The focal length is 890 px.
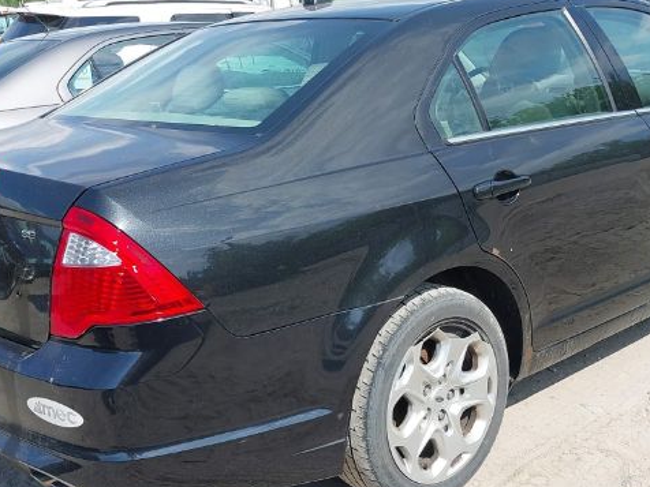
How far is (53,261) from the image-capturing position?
239 cm

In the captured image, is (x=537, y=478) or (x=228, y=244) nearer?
(x=228, y=244)

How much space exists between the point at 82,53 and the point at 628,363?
4.11 metres

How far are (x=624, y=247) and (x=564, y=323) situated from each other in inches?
17.3

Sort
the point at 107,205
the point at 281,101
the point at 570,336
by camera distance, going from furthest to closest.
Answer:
the point at 570,336 → the point at 281,101 → the point at 107,205

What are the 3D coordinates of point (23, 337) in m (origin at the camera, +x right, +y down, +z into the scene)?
(-0.86, 0.27, 2.52)

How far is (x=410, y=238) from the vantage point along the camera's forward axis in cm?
274

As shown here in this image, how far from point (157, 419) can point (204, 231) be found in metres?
0.52

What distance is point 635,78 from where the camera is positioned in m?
3.71

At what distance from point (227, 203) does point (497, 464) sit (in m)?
1.53

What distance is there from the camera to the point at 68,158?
8.66ft

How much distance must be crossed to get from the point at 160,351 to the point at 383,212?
2.62 ft

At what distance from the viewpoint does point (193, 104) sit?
3159 mm

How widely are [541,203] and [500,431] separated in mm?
957

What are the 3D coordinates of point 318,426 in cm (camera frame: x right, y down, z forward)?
(-2, 54, 263)

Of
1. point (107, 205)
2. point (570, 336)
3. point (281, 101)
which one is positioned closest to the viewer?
point (107, 205)

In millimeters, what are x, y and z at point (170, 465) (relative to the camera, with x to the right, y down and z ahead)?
(-428, 615, 2433)

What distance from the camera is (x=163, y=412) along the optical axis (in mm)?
2369

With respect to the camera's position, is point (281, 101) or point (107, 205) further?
point (281, 101)

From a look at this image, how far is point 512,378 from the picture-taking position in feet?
10.9

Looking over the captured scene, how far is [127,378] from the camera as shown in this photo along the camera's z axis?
2.31 m

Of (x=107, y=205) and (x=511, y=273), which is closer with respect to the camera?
(x=107, y=205)

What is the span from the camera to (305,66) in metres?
3.02
